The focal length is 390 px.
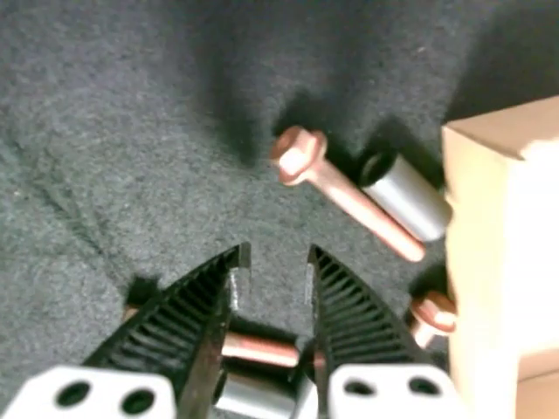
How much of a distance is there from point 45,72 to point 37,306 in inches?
3.46

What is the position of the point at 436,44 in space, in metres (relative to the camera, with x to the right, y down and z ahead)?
(0.053, -0.056, 0.134)

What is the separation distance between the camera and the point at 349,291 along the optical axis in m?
0.10

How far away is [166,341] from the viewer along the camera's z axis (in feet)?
0.29

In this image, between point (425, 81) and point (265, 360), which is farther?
point (265, 360)

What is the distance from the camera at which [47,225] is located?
0.459 ft

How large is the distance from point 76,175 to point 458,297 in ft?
0.51

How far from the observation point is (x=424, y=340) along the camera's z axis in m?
0.17

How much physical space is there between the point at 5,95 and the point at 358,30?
11.2cm

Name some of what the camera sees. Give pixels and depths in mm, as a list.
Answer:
- copper bolt (263, 350): 170 mm
- box wall (507, 263): 122 mm

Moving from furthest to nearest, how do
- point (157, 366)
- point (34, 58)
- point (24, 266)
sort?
point (24, 266) → point (34, 58) → point (157, 366)

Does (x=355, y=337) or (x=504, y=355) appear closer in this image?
(x=355, y=337)

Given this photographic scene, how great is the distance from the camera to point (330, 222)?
157 millimetres

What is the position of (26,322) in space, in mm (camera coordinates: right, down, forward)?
(-99, 44, 154)

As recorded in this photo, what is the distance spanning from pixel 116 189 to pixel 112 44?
0.05m

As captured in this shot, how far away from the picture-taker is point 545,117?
0.433 ft

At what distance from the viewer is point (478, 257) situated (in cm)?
14.0

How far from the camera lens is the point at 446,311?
16.4 cm
